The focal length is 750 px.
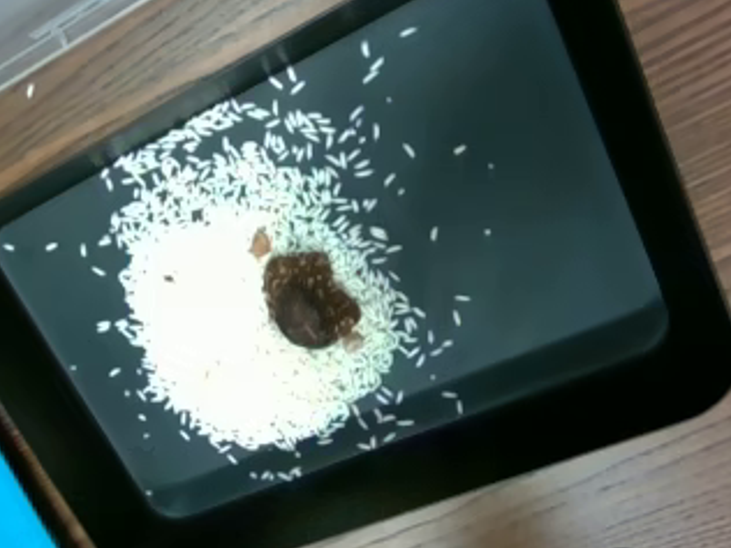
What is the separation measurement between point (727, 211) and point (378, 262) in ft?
0.43

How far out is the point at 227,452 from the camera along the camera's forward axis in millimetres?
345

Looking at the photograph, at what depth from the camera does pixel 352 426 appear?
0.34 m

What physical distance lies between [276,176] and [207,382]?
9.9cm

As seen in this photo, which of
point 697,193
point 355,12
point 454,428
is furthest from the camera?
point 454,428

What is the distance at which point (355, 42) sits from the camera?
0.951 feet

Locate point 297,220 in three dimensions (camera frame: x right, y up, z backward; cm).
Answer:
(-2.9, 2.2, -31.0)

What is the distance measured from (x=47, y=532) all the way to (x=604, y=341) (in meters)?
0.28

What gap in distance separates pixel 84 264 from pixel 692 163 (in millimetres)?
245

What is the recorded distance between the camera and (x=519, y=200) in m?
0.31

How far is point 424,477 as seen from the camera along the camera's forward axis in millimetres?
332

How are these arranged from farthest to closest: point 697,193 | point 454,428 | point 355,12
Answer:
point 454,428, point 697,193, point 355,12

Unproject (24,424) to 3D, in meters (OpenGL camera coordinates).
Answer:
(-0.154, -0.068, -0.316)

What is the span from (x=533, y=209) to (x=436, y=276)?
0.148 feet

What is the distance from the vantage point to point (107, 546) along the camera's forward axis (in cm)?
33.2

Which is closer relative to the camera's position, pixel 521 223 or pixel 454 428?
pixel 521 223

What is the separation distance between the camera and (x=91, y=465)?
0.34m

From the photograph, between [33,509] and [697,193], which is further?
[33,509]

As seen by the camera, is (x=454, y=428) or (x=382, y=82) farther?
(x=454, y=428)

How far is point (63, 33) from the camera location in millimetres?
288

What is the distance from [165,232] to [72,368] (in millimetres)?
84

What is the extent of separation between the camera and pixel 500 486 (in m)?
0.35

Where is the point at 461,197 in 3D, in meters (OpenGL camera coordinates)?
(0.036, 0.030, -0.308)
